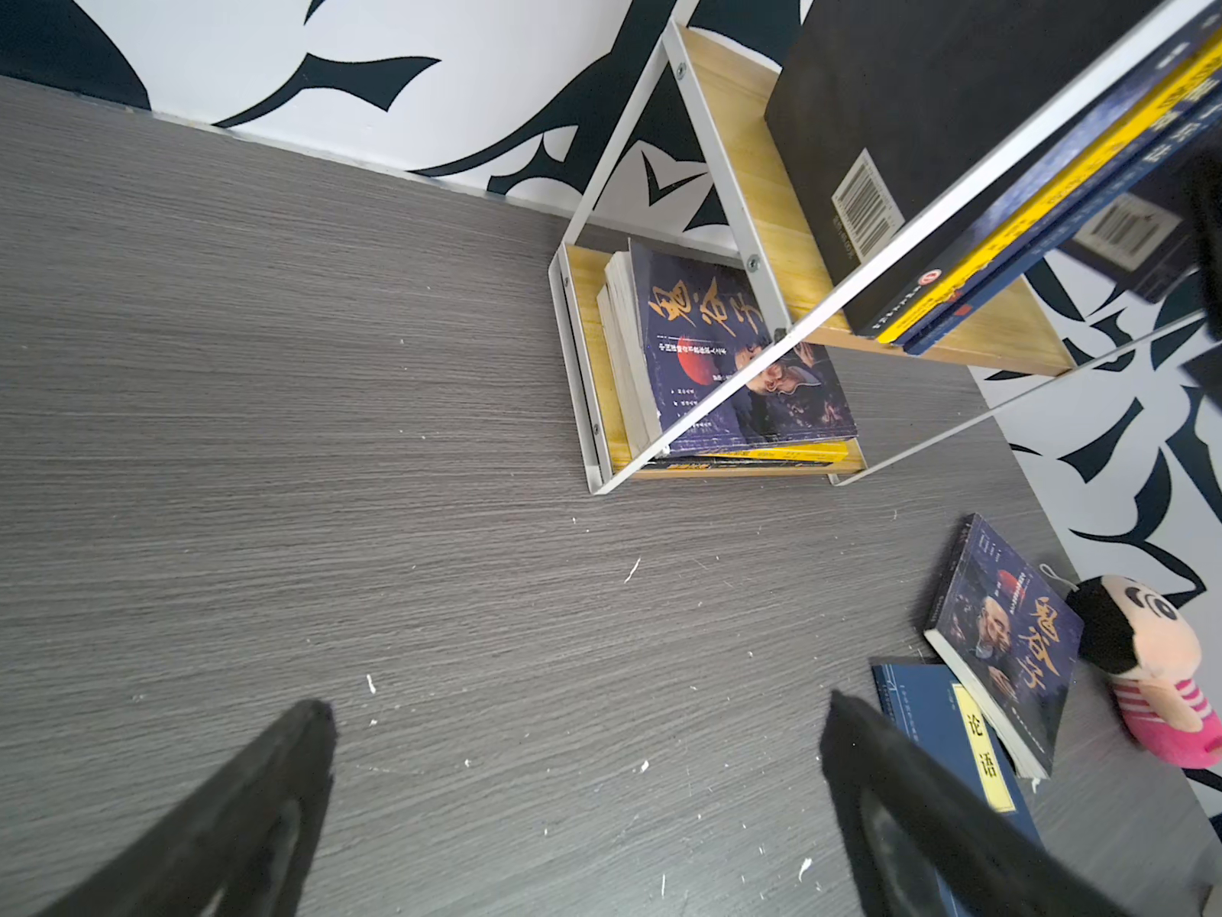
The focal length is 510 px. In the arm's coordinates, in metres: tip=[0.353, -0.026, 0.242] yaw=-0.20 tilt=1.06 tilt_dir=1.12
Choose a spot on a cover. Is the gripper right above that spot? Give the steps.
Cover: at (706, 332)
Going straight down, the gripper lands at: (398, 756)
Gap right in the image: about 0.172 m
Gap up in the image: about 0.263 m
Image right, in the arm's axes = (cos(yaw), sin(yaw)) = (cos(-0.20), sin(-0.20)) = (0.980, -0.199)
Image up, in the arm's axes = (-sin(yaw), cos(yaw)) = (0.199, 0.980)
Move = gap right * image right + gap up * image up = 0.172 * (0.980, -0.199) + 0.263 * (0.199, 0.980) = (0.221, 0.224) m
Target = tip + move = (0.353, -0.026) + (0.221, 0.224) = (0.574, 0.198) m
Distance to move = sqrt(0.221^2 + 0.224^2) = 0.315 m
Lined up (within 0.02 m)? 0.315 >= 0.02, so no
